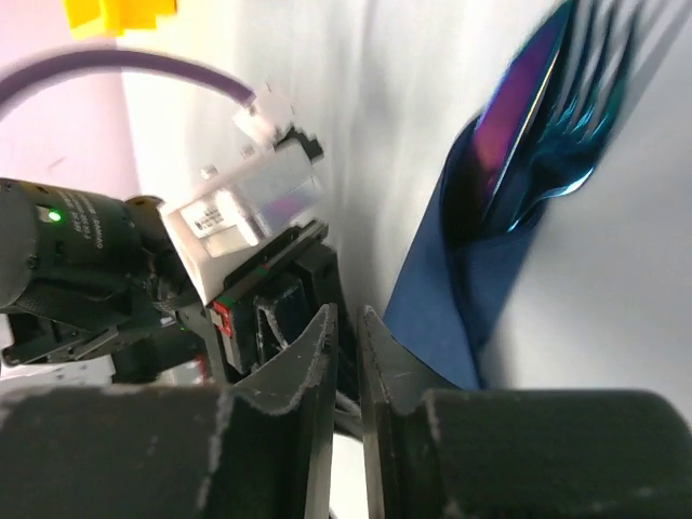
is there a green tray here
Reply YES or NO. NO
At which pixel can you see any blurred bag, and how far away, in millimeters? no blurred bag in this image
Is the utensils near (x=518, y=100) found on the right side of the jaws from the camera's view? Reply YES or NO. YES
